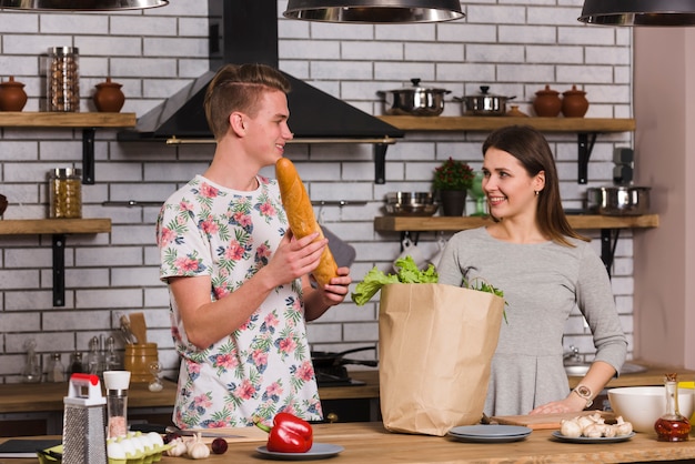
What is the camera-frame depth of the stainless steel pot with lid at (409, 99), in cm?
735.1
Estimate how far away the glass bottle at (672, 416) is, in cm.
386.5
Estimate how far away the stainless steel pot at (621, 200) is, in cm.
772.5
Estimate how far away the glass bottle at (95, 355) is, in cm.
697.1
